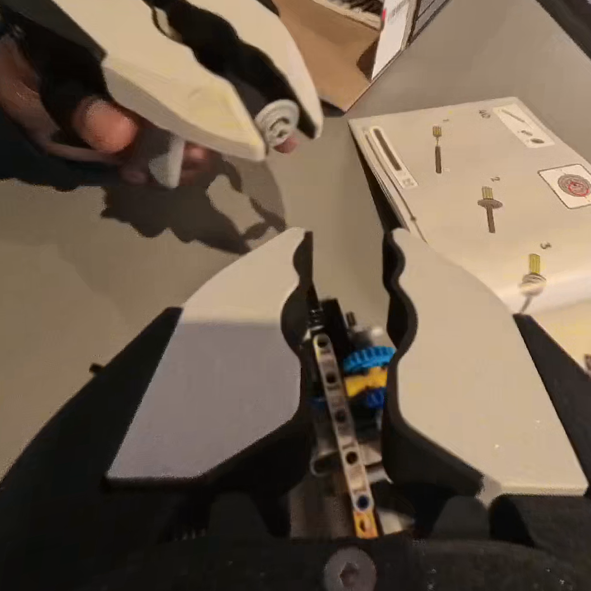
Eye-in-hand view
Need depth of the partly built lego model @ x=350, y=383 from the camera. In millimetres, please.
About 176 mm
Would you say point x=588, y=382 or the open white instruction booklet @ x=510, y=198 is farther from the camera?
The open white instruction booklet @ x=510, y=198
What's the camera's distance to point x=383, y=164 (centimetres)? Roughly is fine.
About 27 cm
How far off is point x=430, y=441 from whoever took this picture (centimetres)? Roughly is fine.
About 7 cm
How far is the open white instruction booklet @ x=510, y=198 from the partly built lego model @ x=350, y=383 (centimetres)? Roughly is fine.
About 15 cm
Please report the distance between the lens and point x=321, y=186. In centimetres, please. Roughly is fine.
About 28 cm
